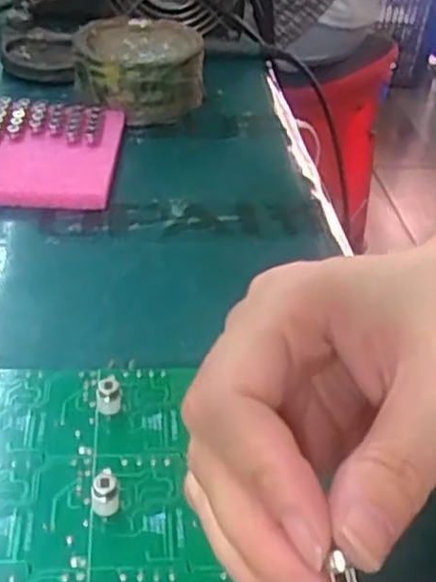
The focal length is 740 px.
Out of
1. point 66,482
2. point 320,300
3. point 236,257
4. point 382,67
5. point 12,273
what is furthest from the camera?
point 382,67

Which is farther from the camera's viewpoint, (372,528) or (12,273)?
(12,273)

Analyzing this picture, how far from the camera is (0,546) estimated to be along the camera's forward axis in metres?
0.242

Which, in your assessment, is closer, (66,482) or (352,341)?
(352,341)

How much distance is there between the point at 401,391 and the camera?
19.0 centimetres

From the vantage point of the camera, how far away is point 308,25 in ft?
3.575

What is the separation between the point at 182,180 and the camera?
0.448m

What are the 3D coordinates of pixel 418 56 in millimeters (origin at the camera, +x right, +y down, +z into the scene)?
(566, -662, 2120)

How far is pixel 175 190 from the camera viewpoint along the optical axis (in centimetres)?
43.9

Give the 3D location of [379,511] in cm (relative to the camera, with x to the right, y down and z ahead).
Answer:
(3.6, 4.9, 16.7)

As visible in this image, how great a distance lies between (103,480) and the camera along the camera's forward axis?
0.252 metres

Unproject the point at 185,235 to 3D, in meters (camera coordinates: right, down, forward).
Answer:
(-0.018, -0.030, 0.405)

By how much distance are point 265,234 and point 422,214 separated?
53.10 inches

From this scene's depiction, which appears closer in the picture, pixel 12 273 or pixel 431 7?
pixel 12 273

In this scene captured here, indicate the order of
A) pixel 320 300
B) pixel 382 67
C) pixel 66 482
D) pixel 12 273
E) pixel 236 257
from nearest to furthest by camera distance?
pixel 320 300 < pixel 66 482 < pixel 12 273 < pixel 236 257 < pixel 382 67

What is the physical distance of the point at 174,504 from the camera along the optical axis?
261mm

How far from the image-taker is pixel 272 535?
16.9 centimetres

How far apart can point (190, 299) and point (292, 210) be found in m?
0.100

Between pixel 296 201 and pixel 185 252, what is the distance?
8.4 centimetres

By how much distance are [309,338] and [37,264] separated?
0.716ft

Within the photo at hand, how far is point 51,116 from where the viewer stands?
468mm

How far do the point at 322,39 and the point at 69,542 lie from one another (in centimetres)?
101.4

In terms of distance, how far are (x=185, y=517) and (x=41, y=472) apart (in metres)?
0.056
